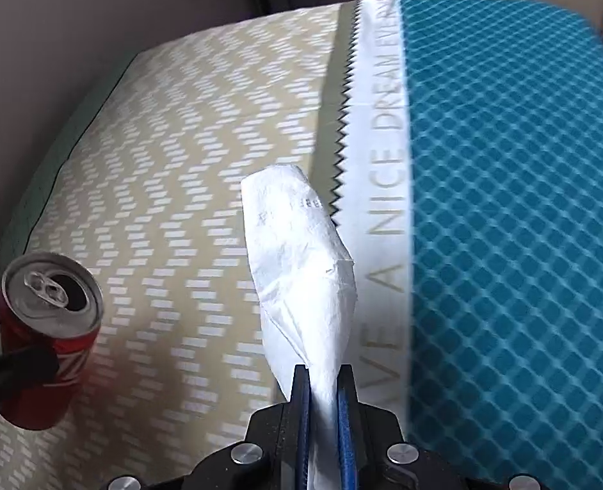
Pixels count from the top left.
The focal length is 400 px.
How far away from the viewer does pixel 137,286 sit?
about 0.237 m
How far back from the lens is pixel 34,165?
about 0.462 m
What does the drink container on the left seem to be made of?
It seems to be made of metal.
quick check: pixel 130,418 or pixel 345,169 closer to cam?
pixel 130,418
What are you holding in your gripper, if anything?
I'm holding a crumpled white tissue.
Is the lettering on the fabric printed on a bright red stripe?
No, the stripe is white.
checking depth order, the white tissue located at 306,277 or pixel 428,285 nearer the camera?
the white tissue located at 306,277
